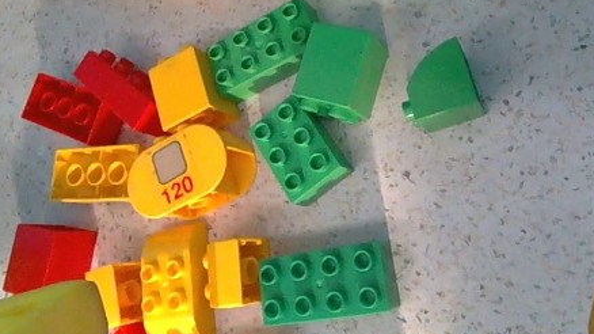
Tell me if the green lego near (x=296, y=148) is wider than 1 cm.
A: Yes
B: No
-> A: Yes
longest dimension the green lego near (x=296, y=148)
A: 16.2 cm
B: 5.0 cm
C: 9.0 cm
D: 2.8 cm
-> B: 5.0 cm
